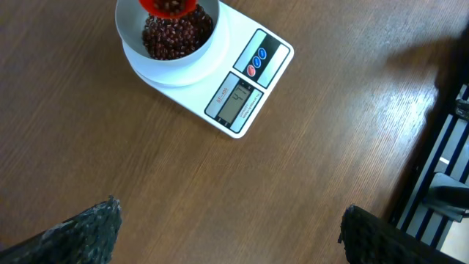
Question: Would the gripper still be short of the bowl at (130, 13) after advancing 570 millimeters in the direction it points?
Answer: No.

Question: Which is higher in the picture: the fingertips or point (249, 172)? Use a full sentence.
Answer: Point (249, 172) is higher in the picture.

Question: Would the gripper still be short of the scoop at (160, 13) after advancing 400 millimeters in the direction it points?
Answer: No.

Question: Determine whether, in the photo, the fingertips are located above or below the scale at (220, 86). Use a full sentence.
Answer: In the photo, the fingertips are below the scale at (220, 86).

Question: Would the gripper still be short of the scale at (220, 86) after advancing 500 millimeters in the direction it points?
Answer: No.

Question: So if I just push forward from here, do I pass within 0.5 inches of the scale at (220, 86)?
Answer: No.

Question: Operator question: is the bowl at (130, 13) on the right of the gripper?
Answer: No.

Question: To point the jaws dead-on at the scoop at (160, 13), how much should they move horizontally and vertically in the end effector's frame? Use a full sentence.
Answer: The sideways and vertical offset from the gripper's axis to the scoop at (160, 13) is 7.5 centimeters to the left and 7.5 centimeters up.

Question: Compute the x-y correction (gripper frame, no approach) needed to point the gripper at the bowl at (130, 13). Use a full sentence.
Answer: Aligning the claw with the bowl at (130, 13) in the end effector's frame takes 12.8 centimeters to the left and 7.6 centimeters up.

